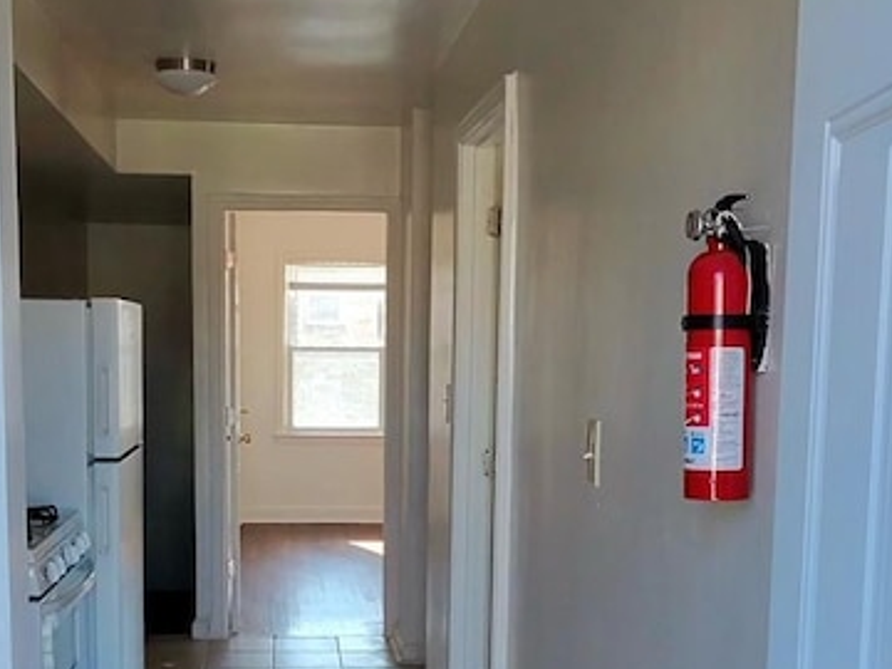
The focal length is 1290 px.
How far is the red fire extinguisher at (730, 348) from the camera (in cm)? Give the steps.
Opposite edges: (726, 194), (724, 501)
True size ~ 36.0 cm
Size in pixels = sqrt((726 - 724)**2 + (501 - 194)**2) = 307 px
Distance from the camera = focal length * true size / size in pixels = 1290 * 36.0 / 307 = 151.3 cm
